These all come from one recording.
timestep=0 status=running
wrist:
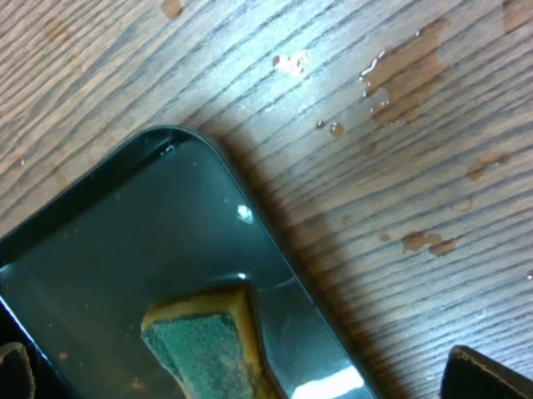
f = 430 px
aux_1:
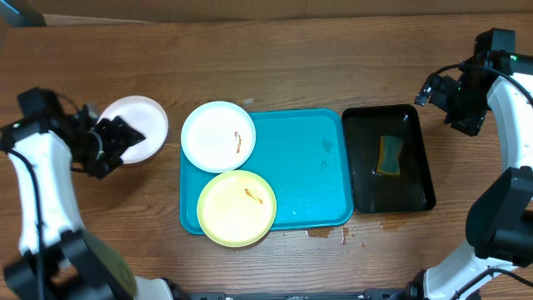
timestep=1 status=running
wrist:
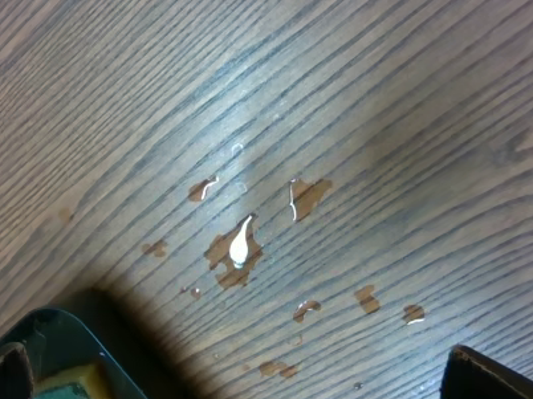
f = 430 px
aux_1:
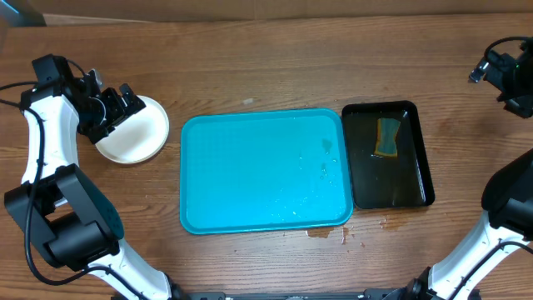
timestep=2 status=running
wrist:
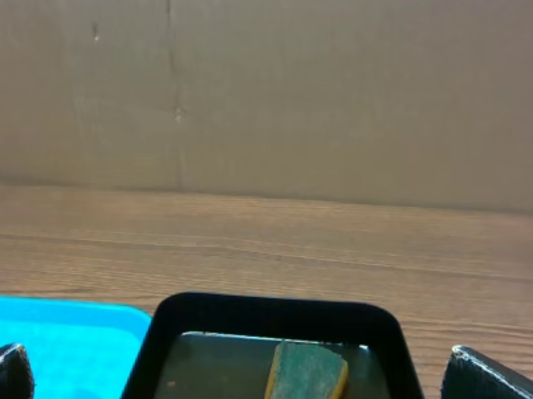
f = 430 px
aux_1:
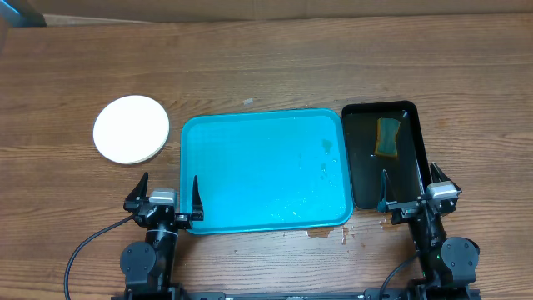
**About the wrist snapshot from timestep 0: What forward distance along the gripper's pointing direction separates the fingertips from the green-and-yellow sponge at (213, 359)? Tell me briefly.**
90 mm forward.

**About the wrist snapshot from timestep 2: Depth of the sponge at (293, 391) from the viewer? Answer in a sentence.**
That's 283 mm.

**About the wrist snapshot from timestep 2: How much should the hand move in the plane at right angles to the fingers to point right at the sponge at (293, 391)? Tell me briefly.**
38 mm right and 155 mm down, roughly.

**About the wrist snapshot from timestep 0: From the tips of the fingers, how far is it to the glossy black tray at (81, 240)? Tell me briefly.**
Close to 167 mm.

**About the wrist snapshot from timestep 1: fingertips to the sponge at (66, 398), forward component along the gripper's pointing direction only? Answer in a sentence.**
It's 113 mm.

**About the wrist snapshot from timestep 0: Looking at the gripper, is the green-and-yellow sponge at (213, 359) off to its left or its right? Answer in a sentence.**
That's left.

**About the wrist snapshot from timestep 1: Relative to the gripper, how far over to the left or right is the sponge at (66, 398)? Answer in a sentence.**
It's 101 mm left.

